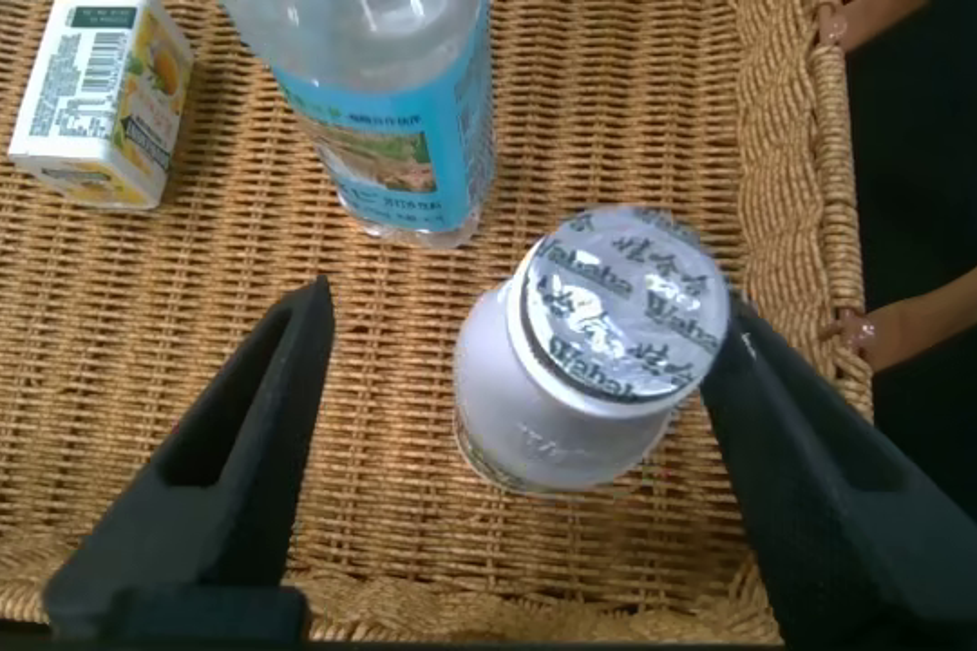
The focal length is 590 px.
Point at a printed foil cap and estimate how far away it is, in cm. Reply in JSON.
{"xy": [623, 286], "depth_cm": 9.6}
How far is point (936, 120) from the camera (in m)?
0.260
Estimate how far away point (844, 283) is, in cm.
17.3
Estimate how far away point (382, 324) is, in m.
0.245
